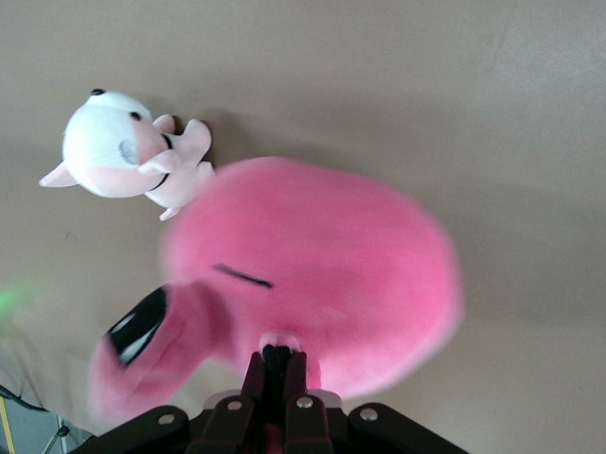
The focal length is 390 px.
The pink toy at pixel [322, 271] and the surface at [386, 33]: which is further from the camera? the surface at [386, 33]
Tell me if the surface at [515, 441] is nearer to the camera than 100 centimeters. yes
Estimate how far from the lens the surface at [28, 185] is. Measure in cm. 67.5 centimeters
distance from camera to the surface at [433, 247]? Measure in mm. 197 millimeters
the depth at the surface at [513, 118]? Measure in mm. 393 millimeters
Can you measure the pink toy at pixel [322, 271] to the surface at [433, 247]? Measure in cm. 6.1 centimeters
